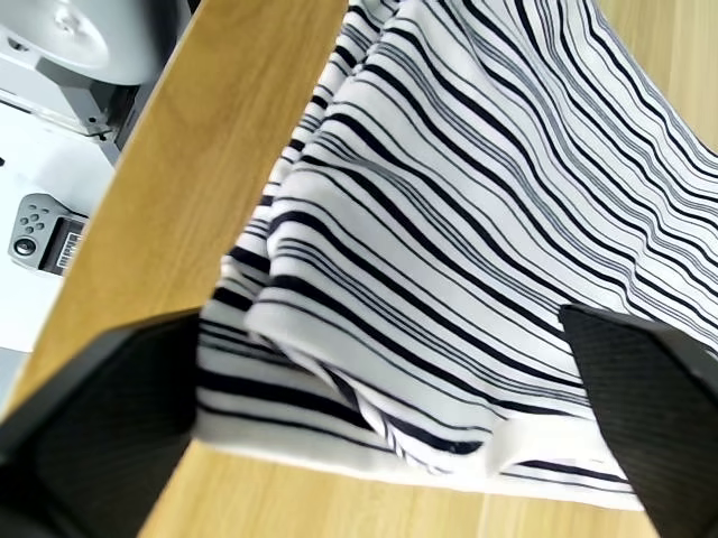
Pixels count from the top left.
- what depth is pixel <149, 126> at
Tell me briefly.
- By my estimate, pixel <149, 126> is 102 mm from the camera.
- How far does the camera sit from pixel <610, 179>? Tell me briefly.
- The range from the camera to pixel <610, 179> is 183 mm.
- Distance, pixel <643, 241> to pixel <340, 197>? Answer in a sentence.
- A string stretched from pixel <643, 241> to pixel <340, 197> would measure 185 mm.
